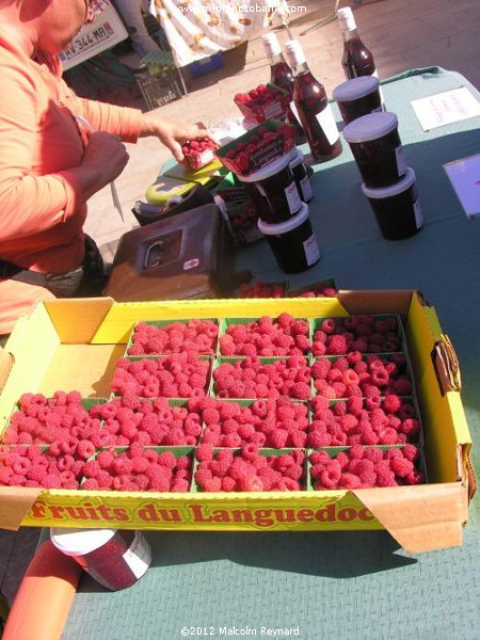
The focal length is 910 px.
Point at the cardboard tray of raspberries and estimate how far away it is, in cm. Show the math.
Location: (257, 147)
Edges: (222, 163), (292, 130)
Size in pixels = sqrt((292 - 222)**2 + (163 - 130)**2) = 77 px
Real size ~ 11.9 cm
Distance = focal length * real size / size in pixels = 910 * 11.9 / 77 = 140.6 cm
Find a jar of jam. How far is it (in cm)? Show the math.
Location: (377, 148)
Edges: (367, 115), (387, 186)
Size in pixels = sqrt((387 - 367)**2 + (186 - 115)**2) = 74 px
Real size ~ 11.2 cm
Distance = focal length * real size / size in pixels = 910 * 11.2 / 74 = 137.7 cm
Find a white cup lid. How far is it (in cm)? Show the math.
Location: (79, 540)
Edges: (51, 541), (114, 534)
Size in pixels = sqrt((114 - 51)**2 + (541 - 534)**2) = 63 px
Real size ~ 7.7 cm
Distance = focal length * real size / size in pixels = 910 * 7.7 / 63 = 111.2 cm
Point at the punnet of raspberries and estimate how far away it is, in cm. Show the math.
Location: (366, 467)
Edges: (309, 470), (420, 465)
Size in pixels = sqrt((420 - 309)**2 + (470 - 465)**2) = 111 px
Real size ~ 13.5 cm
Distance = focal length * real size / size in pixels = 910 * 13.5 / 111 = 110.7 cm
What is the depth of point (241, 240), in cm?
168.2
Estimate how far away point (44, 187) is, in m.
1.376
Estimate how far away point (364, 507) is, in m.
1.051
